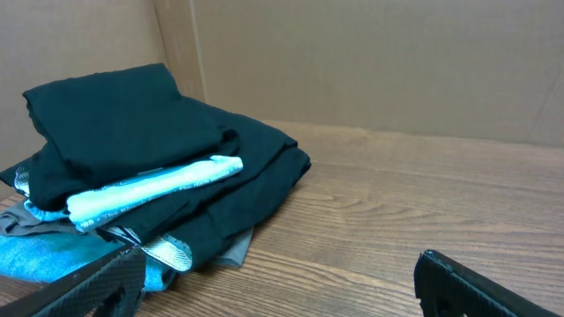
### Lateral offset, tool tip to the fabric at (20, 224)?
(1) 28.2 cm right
(2) 28.2 cm left
(2) 28.2 cm left

### Going 30 cm along the direction the fingers point: short of the fabric at (20, 224) still?
(1) No
(2) Yes
(1) No

### What's the approach-axis offset to the light-blue garment at (97, 205) from the fingertips?
(1) 6.4 cm
(2) 12.8 cm
(3) 25.8 cm
(2) 12.8 cm

### Identify whether the light-blue garment at (97, 205) is left or right of the gripper in the image.
(1) left
(2) right
(1) left

